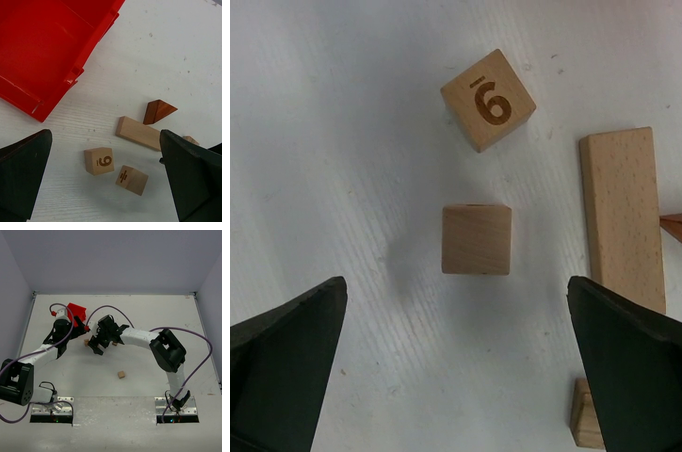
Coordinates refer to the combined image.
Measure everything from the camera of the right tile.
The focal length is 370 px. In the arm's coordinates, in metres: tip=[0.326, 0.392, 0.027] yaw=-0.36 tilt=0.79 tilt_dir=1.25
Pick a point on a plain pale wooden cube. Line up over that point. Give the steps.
Plain pale wooden cube: pixel (476, 239)
Where the gripper would land: (460, 269)
Gap right in the picture ≈ 0.007 m
Gap up in the picture ≈ 0.013 m
Picture right, in the arm's axes = (cos(yaw), sin(yaw)) = (cos(-0.36), sin(-0.36)) = (0.936, -0.352)
Picture up, in the arm's axes = (-sin(yaw), cos(yaw)) = (0.352, 0.936)
Move = gap right * picture right + gap up * picture up = 0.007 * (0.936, -0.352) + 0.013 * (0.352, 0.936) = (0.011, 0.010) m
New position = tip + move = (0.326, 0.392) + (0.011, 0.010) = (0.337, 0.402) m
Length of the move = sqrt(0.011^2 + 0.010^2) = 0.015 m
Lined up before moving (within 0.02 m)? 0.015 < 0.02, so yes
